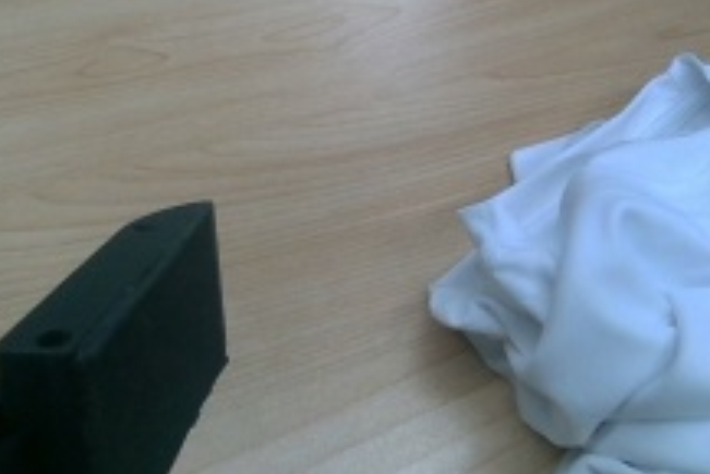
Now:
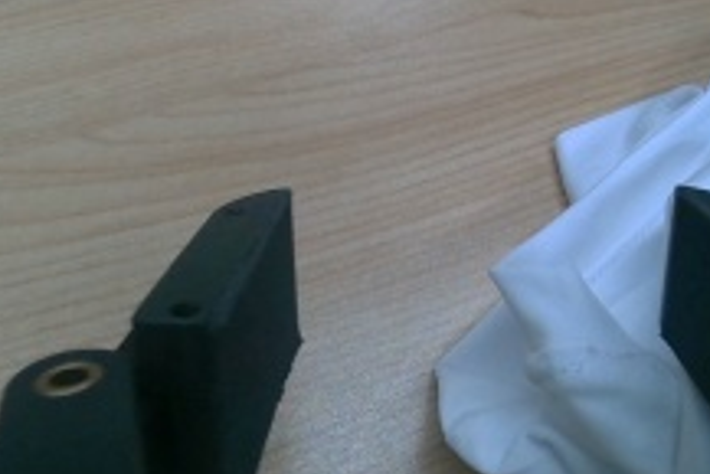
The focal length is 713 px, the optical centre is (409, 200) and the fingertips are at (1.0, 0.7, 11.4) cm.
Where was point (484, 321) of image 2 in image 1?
[462, 262]
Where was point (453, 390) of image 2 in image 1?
[438, 293]
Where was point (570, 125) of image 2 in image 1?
[524, 146]
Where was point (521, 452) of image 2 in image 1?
[474, 315]
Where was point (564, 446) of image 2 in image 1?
[496, 307]
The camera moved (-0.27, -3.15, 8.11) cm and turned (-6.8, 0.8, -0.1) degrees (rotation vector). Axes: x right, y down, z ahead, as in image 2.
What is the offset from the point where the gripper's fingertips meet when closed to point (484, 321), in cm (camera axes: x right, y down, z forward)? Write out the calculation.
In image 1: (462, 262)
Lens distortion: small
With the camera's turn undone = (462, 262) rotated by (6.8, -0.8, 0.1) degrees = (452, 177)
Disparity in y = 177 - 321 = -144 px
Pixels from centre = 177 - 200 = -23 px
Depth = (focal length * move down - pixels from centre * move ahead) / disparity = (713 * (-3.15) - (-23) * 8.11) / (-144) = (-2245.95 - (-186.53)) / (-144) = -2059.42 / (-144) = 14.3 cm
Right of the camera = (x - centre x) * depth / focal length = (484 - 409) * 14.3 / 713 = 1.5 cm
Down from the camera = (y - centre y) * depth / focal length = (321 - 200) * 14.3 / 713 = 2.4 cm
Offset = (right, down, depth) - fingertips = (1.5, 2.4, 14.3) - (1.0, 0.7, 11.4) = (0.5, 1.7, 2.9) cm
Between the fingers? no
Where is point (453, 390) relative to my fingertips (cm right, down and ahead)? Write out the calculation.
In image 1: (438, 293)
Lens distortion: small
With the camera's turn undone = (438, 293) rotated by (6.8, -0.8, 0.1) degrees = (428, 208)
Disparity in y = 208 - 390 = -182 px
Pixels from centre = 208 - 200 = 8 px
Depth = (focal length * move down - pixels from centre * move ahead) / disparity = (713 * (-3.15) - 8 * 8.11) / (-182) = (-2245.95 - 64.88) / (-182) = -2310.83 / (-182) = 12.7 cm
Right of the camera = (x - centre x) * depth / focal length = (453 - 409) * 12.7 / 713 = 0.8 cm
Down from the camera = (y - centre y) * depth / focal length = (390 - 200) * 12.7 / 713 = 3.4 cm
Offset = (right, down, depth) - fingertips = (0.8, 3.4, 12.7) - (1.0, 0.7, 11.4) = (-0.2, 2.7, 1.3) cm
Between the fingers? no
